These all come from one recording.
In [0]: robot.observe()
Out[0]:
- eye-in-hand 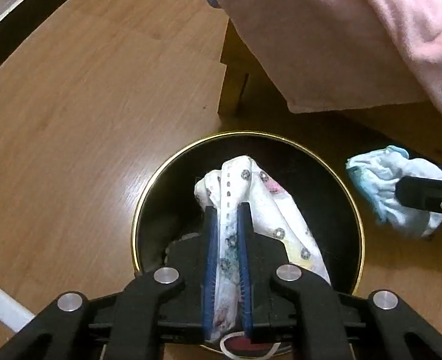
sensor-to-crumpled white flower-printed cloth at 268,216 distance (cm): 13.1
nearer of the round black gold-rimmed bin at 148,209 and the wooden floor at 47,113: round black gold-rimmed bin
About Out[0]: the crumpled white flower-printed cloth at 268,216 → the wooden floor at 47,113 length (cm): 61.7
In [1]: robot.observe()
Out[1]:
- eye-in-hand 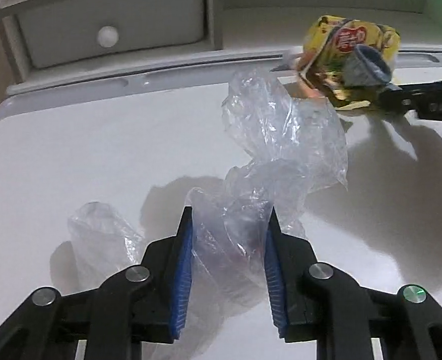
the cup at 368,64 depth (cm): 25.2
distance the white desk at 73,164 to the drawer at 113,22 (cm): 18.1
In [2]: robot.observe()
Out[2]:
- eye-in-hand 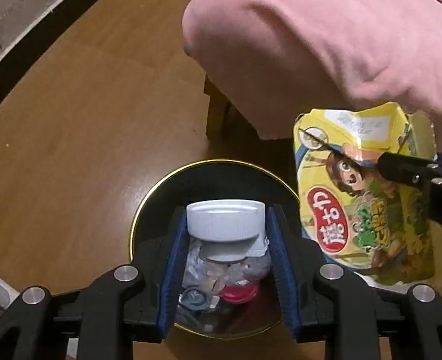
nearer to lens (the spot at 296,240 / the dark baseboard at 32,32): spot at 296,240
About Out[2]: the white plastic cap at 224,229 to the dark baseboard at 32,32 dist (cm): 90.5
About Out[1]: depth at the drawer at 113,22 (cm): 30.5
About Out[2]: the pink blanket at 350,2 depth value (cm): 33.3
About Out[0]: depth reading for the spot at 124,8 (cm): 72.9
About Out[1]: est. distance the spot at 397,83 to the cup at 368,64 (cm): 9.1
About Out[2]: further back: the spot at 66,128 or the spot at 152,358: spot at 66,128
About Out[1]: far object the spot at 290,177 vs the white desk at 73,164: white desk at 73,164
